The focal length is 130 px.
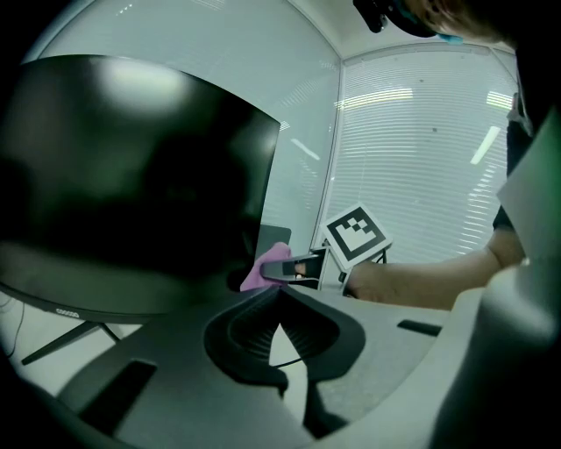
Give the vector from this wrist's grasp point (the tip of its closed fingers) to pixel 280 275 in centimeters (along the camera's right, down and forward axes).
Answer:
(-0.8, 2.1, 7.1)

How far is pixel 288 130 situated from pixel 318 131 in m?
0.202

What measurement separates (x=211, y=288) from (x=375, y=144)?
80.9 centimetres

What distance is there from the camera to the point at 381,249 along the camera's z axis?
11.8 centimetres

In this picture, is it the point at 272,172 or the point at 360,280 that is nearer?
the point at 360,280

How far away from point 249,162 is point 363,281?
0.226 metres

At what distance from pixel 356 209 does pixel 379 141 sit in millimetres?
636

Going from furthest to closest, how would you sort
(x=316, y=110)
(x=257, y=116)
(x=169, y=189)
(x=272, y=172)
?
(x=316, y=110), (x=272, y=172), (x=257, y=116), (x=169, y=189)

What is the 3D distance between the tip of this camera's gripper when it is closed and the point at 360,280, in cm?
9.1

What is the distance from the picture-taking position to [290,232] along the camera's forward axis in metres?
0.476

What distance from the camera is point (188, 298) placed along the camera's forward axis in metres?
0.158

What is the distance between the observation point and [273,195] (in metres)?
0.457

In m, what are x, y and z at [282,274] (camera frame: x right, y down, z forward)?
(0.003, 0.073, 0.179)

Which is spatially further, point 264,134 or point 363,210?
point 264,134

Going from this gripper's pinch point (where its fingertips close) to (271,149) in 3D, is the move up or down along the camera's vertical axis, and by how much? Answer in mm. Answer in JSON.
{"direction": "up", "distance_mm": 183}

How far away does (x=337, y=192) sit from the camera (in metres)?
0.625

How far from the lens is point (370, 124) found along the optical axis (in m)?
0.510

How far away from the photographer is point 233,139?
168 millimetres

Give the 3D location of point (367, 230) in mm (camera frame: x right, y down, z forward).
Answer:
(95, 7, 130)

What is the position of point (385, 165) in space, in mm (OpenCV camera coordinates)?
(469, -262, 475)

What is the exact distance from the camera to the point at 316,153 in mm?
557

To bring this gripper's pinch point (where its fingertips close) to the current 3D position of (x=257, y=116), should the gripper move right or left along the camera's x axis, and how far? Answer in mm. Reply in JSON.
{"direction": "left", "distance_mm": 47}

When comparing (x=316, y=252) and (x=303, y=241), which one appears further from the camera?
(x=303, y=241)

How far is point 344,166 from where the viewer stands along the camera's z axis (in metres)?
0.609

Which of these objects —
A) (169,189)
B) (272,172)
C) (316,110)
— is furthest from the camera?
(316,110)

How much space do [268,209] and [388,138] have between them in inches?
25.64

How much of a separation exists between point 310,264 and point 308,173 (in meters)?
0.480
